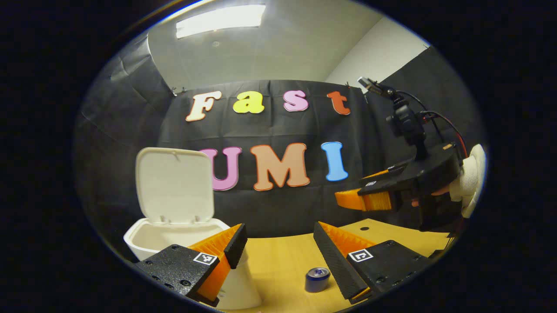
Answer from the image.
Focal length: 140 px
Operator: Tell me the distance from the viewpoint to the surface at (295, 219).
Robot: about 71.4 centimeters
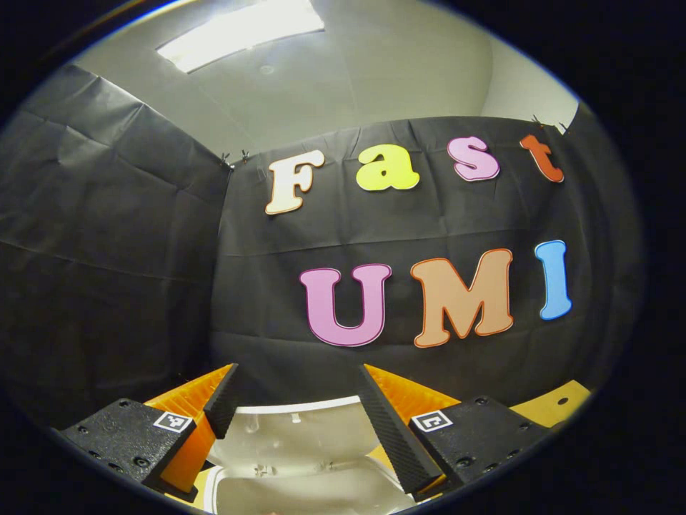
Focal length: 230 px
Operator: Tell me the distance from the viewpoint to the surface at (489, 204).
Robot: about 60.3 centimeters
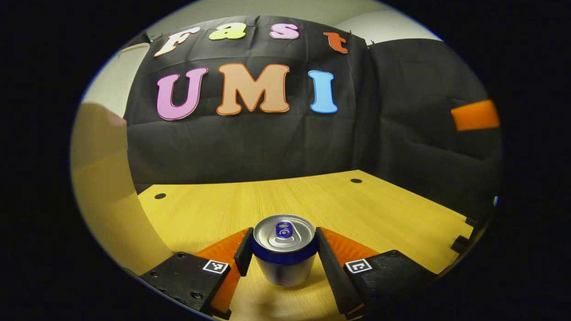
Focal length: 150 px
Operator: Tell me the distance from the viewpoint to the surface at (211, 149).
Robot: about 57.3 centimeters
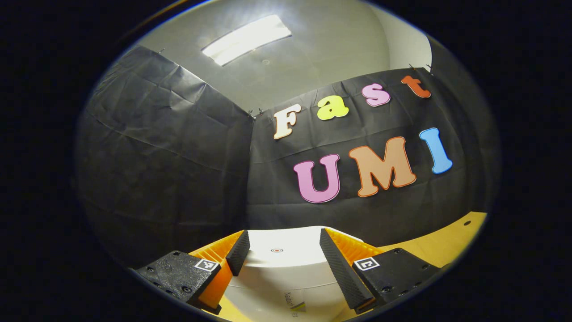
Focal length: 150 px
Operator: Tell me the distance from the viewpoint to the surface at (367, 197).
Robot: about 59.7 centimeters
